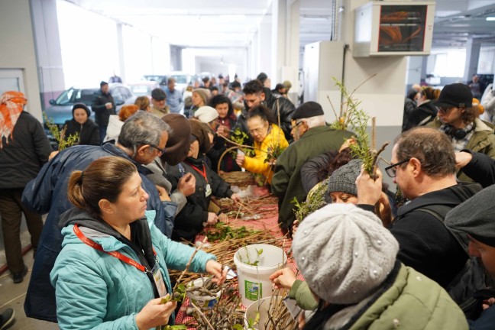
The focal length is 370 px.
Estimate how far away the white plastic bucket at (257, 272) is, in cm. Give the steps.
Opposite edges: (247, 245), (247, 307)
True size ≈ 26.7 cm
Apparent size = 307 − 245 = 62 px
Depth = focal length × true size / apparent size = 370 × 26.7 / 62 = 159.3 cm
